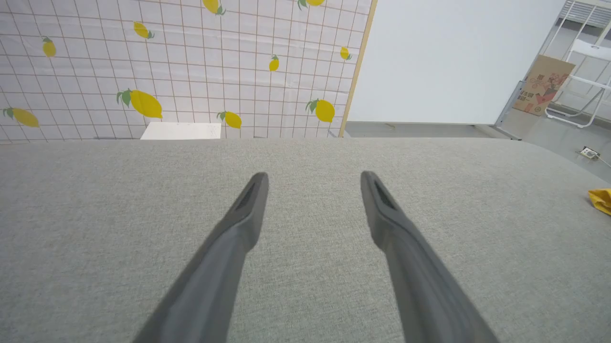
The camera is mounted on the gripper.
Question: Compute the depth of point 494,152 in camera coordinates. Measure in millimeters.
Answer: 435 mm

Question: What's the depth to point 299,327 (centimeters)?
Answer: 14.5 cm

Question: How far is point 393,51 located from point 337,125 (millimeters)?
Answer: 424 mm

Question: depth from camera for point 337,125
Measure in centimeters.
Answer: 94.3 cm

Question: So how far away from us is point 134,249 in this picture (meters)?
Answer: 0.174 m

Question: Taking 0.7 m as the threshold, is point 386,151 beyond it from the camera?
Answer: No

